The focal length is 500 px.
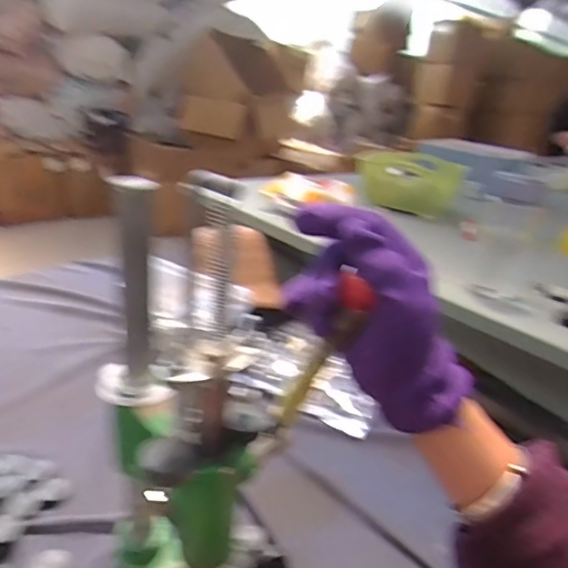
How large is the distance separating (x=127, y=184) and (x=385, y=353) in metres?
0.20

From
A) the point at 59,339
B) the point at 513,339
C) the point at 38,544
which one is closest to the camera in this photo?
the point at 38,544

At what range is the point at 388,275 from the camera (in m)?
0.28

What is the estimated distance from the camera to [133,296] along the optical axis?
380mm

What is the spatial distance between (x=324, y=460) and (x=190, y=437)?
386 mm

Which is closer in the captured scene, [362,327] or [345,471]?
[362,327]

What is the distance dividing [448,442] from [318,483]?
12.93 inches

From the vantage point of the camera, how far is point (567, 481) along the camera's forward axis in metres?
0.31

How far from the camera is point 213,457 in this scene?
1.103ft

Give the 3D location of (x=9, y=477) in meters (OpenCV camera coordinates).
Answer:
(-0.305, 0.216, 0.558)

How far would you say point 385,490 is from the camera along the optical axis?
0.67 m

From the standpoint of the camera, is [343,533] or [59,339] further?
[59,339]

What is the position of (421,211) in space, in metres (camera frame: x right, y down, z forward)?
(0.330, -0.174, 1.197)

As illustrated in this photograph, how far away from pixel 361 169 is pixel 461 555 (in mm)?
1044

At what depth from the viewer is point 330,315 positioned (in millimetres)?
320

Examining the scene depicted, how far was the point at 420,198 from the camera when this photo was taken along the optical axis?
3.805ft

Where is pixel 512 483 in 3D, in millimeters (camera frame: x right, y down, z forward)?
(138, 120, 301)

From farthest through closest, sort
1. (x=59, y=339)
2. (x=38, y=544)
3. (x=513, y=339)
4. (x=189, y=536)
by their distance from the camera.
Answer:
(x=59, y=339)
(x=513, y=339)
(x=38, y=544)
(x=189, y=536)

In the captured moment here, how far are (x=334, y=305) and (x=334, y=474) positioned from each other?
1.456ft

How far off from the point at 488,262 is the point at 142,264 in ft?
2.43

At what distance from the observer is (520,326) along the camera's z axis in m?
0.65

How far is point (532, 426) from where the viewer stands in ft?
2.37
